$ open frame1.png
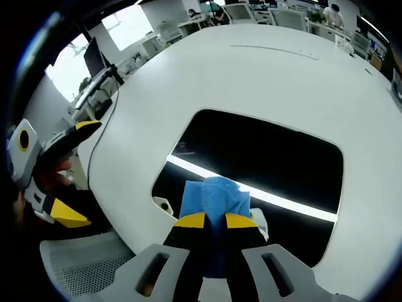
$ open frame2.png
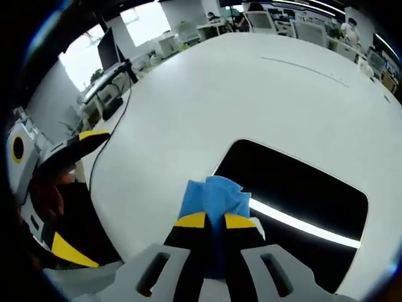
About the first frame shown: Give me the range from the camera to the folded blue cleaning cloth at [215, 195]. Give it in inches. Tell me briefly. The folded blue cleaning cloth at [215, 195] sits about 4.3in away.
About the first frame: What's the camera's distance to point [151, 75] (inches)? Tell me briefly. I'd estimate 14.8in.
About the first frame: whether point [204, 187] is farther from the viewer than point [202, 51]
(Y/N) N.
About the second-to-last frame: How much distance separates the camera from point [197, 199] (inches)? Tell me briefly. It's about 4.7in away.
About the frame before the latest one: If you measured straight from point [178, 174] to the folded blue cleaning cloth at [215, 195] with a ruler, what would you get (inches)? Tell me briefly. I'd say 2.7in.
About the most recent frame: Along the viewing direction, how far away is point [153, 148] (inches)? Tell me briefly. Maybe 8.1in.
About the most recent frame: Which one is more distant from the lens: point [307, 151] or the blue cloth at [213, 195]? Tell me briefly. point [307, 151]
